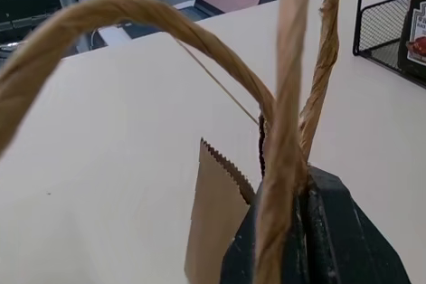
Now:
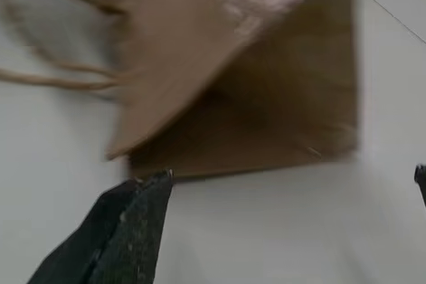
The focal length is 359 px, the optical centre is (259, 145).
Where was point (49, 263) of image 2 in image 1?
on the gripper
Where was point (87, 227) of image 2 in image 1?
on the gripper
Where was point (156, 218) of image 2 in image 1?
on the gripper
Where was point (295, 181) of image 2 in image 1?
out of view
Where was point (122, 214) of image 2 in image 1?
on the gripper
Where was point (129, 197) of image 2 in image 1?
on the gripper
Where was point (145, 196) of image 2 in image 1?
on the gripper
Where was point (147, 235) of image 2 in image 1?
on the gripper
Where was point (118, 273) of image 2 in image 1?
on the gripper
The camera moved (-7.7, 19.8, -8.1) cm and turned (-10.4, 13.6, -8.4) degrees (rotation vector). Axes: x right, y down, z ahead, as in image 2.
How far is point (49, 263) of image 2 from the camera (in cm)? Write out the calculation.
Same point in image 1: it moves with the camera, so can't triangulate
Depth by eye ≈ 6.1 cm
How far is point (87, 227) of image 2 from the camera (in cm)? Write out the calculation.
Same point in image 1: it moves with the camera, so can't triangulate
Depth by eye ≈ 6.8 cm
